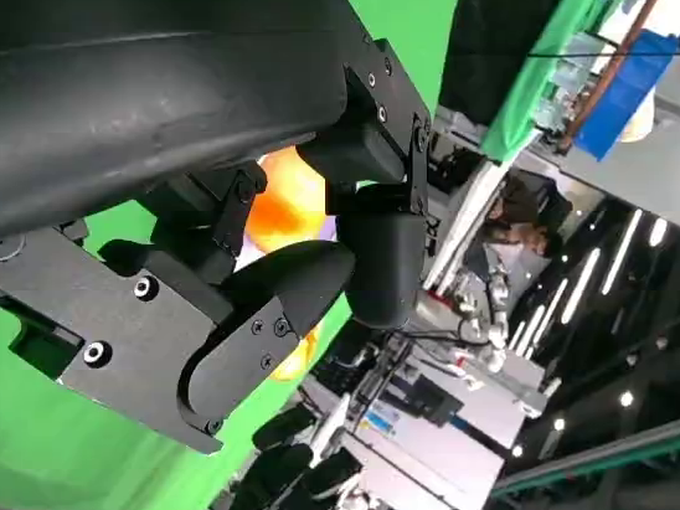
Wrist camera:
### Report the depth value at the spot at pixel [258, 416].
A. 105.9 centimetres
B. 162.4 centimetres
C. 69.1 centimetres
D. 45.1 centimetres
C

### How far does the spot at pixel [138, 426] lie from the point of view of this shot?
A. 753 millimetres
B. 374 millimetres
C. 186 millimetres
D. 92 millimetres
B

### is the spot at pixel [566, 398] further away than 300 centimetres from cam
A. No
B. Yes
B

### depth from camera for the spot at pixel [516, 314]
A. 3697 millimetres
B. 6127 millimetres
B

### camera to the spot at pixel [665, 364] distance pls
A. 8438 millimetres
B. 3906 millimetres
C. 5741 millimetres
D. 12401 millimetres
B

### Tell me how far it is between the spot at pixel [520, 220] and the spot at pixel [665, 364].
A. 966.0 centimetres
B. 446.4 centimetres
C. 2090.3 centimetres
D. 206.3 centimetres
D

